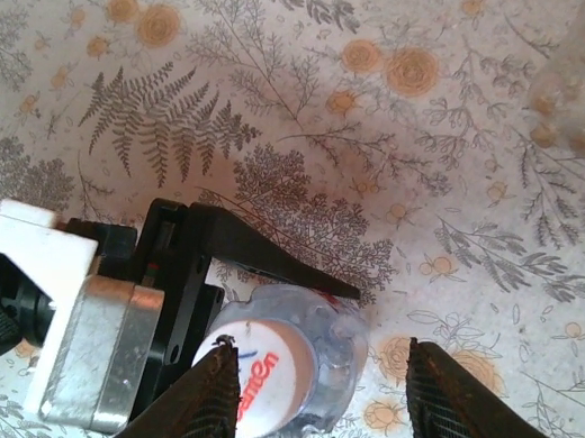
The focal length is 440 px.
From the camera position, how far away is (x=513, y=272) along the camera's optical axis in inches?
10.99

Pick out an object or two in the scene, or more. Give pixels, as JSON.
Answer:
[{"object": "whitish cap", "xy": [269, 377]}, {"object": "bluish unlabelled bottle", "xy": [341, 352]}]

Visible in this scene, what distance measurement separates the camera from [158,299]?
0.144m

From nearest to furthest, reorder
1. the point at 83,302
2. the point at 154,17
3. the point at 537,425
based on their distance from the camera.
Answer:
1. the point at 83,302
2. the point at 537,425
3. the point at 154,17

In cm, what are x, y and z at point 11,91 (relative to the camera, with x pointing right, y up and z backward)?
(-24.7, 11.3, -39.5)

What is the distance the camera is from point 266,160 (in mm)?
331

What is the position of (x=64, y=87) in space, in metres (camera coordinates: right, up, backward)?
(-0.195, 0.114, -0.384)

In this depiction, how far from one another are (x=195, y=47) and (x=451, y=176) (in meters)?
0.229

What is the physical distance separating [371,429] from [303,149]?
199 millimetres

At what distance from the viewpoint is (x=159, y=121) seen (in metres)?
0.357

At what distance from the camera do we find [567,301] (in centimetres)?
26.9

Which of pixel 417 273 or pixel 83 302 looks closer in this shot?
pixel 83 302

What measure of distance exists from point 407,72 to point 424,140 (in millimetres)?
55

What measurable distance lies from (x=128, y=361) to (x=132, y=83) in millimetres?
291

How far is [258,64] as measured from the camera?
1.136ft

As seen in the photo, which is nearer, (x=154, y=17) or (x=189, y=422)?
(x=189, y=422)

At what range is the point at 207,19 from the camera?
1.194 feet

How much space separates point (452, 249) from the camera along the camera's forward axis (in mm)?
290
